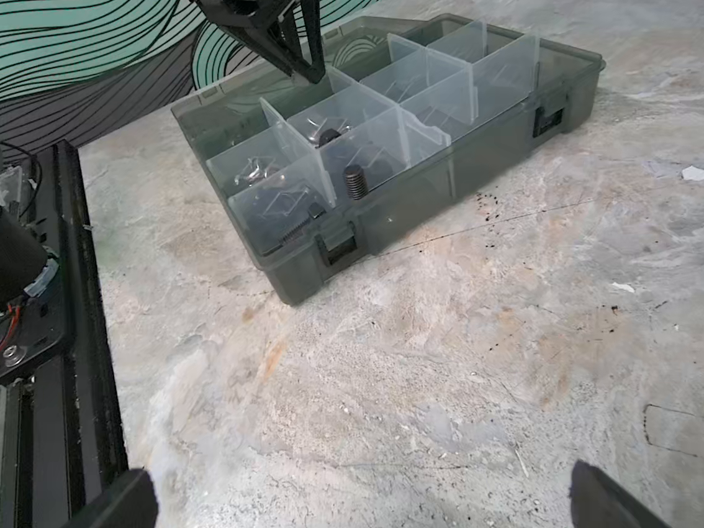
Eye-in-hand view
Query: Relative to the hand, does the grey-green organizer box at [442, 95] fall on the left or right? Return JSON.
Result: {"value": "right"}
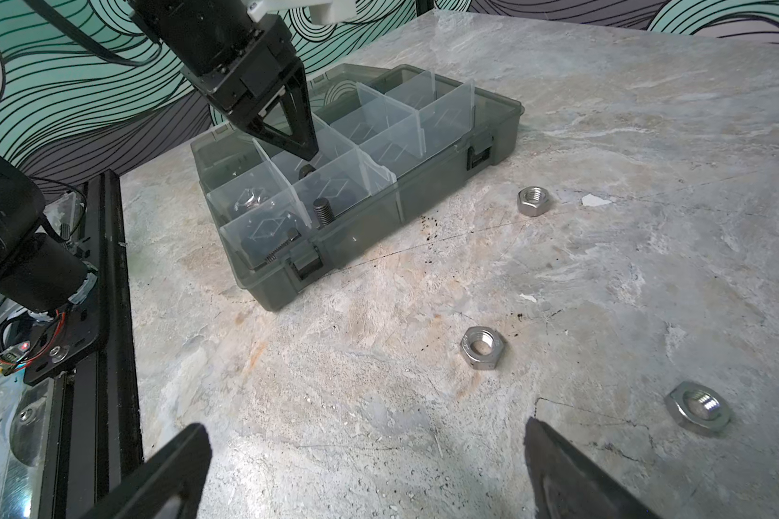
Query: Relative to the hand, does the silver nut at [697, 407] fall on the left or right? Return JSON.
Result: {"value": "right"}
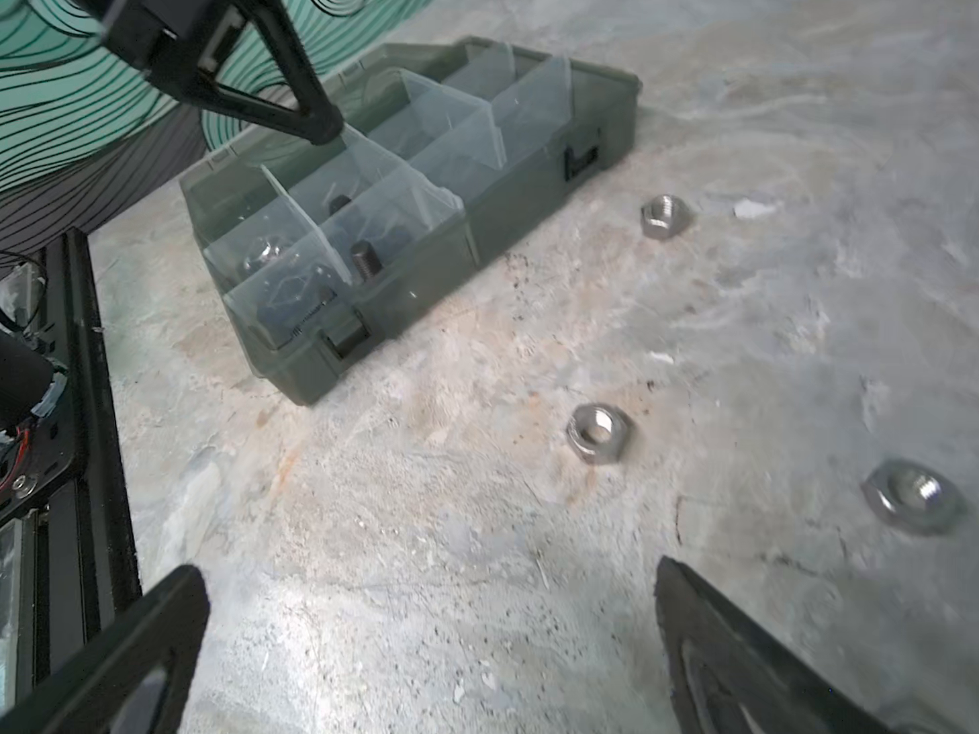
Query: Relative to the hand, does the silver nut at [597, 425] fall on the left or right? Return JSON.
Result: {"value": "right"}
